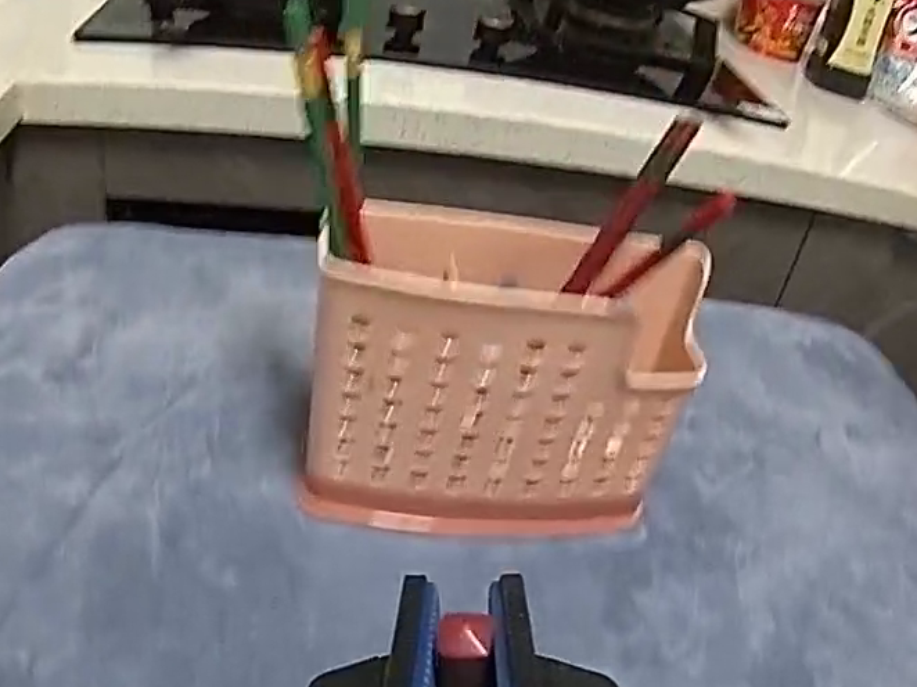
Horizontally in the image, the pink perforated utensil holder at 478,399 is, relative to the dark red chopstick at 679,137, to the left.
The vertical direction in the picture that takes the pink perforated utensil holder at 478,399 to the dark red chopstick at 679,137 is up.
